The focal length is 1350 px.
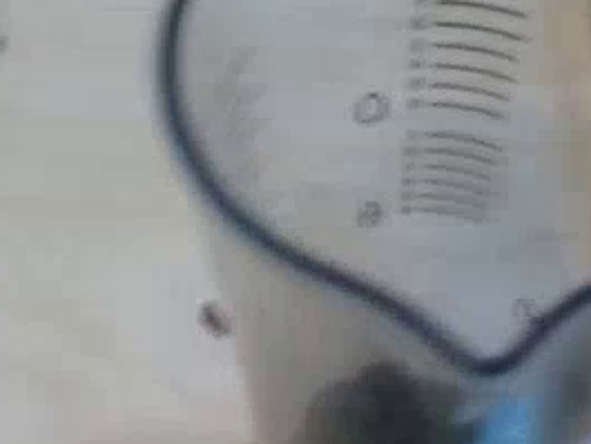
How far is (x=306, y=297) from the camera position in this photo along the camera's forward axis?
108mm

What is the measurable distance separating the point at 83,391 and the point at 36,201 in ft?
0.130

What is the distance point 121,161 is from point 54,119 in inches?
0.65

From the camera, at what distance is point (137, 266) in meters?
0.237

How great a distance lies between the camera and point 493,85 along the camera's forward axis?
25.6 cm

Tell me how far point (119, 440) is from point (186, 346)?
0.020 m

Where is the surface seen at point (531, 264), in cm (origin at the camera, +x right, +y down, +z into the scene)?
(4.1, 0.7, 23.6)

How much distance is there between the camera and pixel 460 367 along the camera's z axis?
105mm

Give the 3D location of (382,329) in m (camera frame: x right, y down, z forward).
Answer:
(0.007, 0.009, 0.107)

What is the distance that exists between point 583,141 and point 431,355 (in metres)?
0.149

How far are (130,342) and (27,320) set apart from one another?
0.73 inches

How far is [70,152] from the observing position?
250 mm

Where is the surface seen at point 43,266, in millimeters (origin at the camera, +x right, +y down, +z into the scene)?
(-44, 8, 237)

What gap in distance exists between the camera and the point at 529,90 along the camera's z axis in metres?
0.256

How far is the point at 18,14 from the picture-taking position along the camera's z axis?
10.53 inches

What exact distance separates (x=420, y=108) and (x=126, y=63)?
0.190 feet

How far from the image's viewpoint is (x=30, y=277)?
0.235 metres

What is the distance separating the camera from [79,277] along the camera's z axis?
0.772ft
